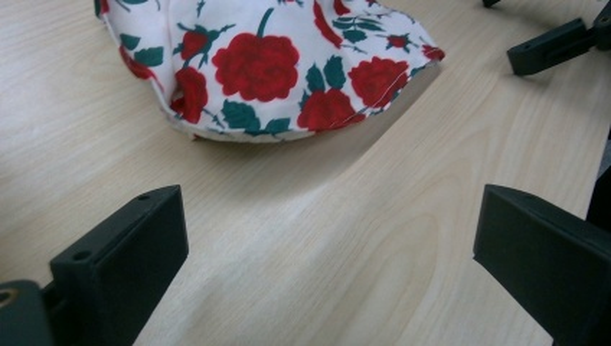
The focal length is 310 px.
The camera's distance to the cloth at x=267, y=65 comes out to 0.142 metres.
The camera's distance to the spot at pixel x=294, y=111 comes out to 0.143 metres.
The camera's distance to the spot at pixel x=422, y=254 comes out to 0.138 metres.
